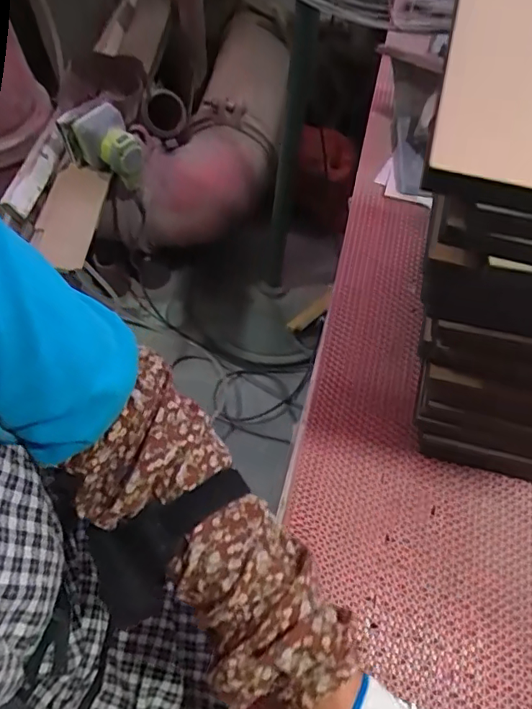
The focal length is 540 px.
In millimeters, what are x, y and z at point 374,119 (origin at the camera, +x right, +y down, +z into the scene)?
(136, -296, 677)

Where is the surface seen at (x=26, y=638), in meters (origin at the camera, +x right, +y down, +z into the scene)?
(-0.147, 0.175, 0.332)

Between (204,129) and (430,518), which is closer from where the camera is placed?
(430,518)

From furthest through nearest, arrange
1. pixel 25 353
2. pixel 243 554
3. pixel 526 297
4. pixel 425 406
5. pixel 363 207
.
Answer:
pixel 363 207 > pixel 425 406 > pixel 243 554 > pixel 25 353 > pixel 526 297

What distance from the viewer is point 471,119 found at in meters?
0.67

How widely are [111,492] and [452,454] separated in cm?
27.6

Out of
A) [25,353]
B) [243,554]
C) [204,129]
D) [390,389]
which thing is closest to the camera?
[25,353]

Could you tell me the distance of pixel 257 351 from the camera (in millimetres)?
1286

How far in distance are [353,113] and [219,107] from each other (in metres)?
0.34

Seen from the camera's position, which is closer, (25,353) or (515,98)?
(25,353)

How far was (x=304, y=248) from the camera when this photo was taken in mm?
1353

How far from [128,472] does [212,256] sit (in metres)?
1.08

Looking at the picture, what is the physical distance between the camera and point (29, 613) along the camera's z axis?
0.33 m

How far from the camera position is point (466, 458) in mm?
451

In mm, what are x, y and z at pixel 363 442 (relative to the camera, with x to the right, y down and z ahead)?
(85, 77, 476)

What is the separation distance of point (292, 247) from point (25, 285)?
113.5 cm

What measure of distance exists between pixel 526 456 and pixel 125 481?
12.02 inches

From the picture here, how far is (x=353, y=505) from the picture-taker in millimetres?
454

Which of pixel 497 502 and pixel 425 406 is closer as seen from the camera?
pixel 425 406

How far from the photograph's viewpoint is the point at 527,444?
412mm

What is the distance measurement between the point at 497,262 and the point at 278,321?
3.492 ft

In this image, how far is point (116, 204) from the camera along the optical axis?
104.9 cm

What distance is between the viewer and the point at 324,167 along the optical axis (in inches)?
51.80
